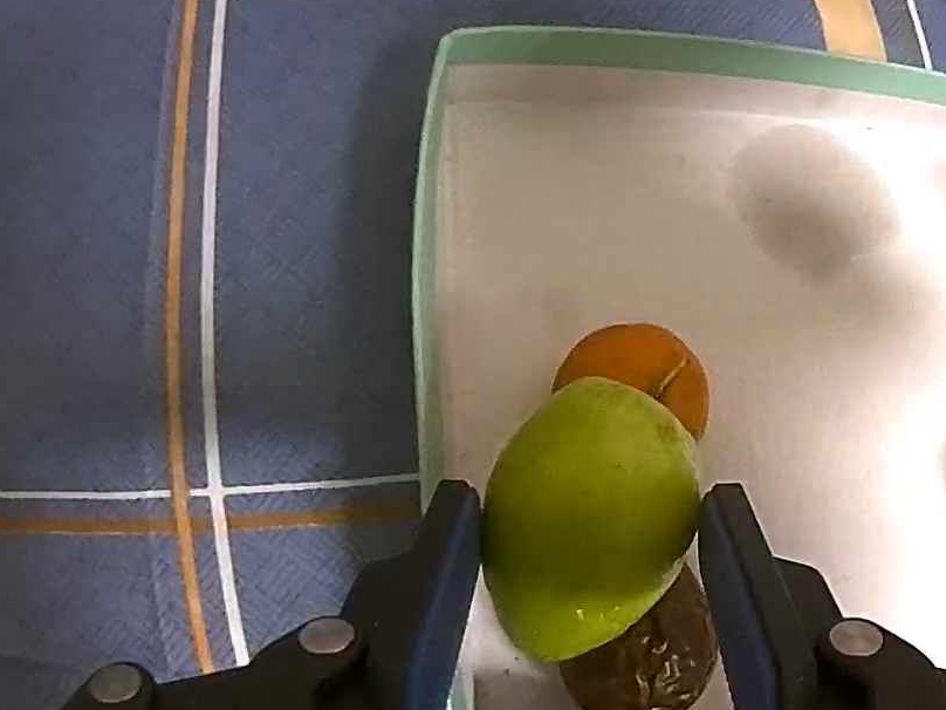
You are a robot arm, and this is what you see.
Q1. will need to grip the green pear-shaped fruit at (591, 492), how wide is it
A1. I'd estimate 36 mm.

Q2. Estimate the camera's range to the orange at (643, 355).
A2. Its depth is about 149 mm.

